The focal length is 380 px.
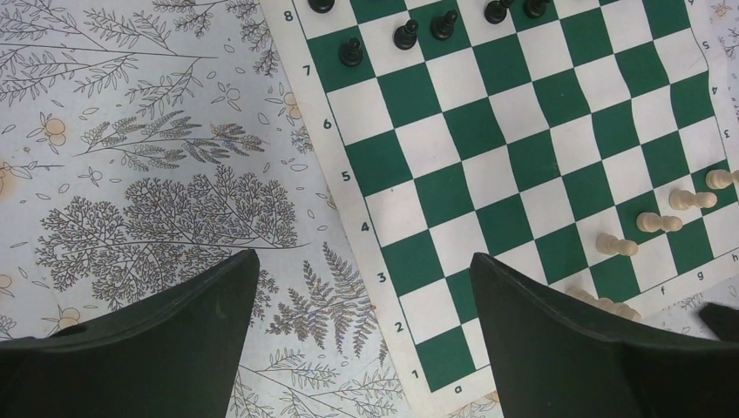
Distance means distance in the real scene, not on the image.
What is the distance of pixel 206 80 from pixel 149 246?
0.111m

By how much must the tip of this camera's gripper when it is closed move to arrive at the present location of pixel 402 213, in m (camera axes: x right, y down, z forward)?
(0.023, -0.018, 0.111)

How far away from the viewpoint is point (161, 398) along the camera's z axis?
0.254 feet

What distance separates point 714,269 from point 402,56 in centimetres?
30.8

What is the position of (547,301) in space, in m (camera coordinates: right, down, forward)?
(0.045, 0.022, 0.095)

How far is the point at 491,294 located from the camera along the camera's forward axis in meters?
0.127

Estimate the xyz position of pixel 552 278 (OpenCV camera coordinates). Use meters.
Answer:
(0.136, 0.049, 0.281)

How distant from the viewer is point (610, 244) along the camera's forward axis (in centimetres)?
27.8

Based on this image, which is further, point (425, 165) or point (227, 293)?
point (425, 165)

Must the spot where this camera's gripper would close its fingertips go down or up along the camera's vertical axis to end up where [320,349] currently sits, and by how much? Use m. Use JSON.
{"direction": "down", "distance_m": 0.074}

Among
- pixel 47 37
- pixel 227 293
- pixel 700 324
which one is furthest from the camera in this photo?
pixel 700 324

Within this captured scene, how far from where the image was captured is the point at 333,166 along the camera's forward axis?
252 millimetres

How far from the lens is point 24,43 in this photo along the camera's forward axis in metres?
0.221

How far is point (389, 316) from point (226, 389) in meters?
0.158

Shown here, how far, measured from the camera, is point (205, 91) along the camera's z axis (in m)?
0.238

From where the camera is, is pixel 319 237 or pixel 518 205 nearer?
pixel 319 237

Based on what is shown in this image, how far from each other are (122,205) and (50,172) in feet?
0.145

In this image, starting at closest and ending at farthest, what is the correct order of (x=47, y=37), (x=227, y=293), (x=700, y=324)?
1. (x=227, y=293)
2. (x=47, y=37)
3. (x=700, y=324)

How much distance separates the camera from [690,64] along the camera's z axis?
29.6 centimetres

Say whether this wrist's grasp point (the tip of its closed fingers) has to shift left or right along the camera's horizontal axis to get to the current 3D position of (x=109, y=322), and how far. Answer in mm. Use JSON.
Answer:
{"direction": "left", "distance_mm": 52}

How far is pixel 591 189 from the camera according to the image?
11.22 inches

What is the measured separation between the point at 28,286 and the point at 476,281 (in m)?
0.261

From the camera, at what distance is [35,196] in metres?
0.223

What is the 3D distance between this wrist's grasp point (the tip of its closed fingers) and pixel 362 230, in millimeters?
107

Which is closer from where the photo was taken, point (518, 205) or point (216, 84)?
point (216, 84)

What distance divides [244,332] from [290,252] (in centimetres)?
11.9

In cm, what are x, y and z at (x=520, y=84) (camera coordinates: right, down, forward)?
(10.9, -9.5, 27.3)
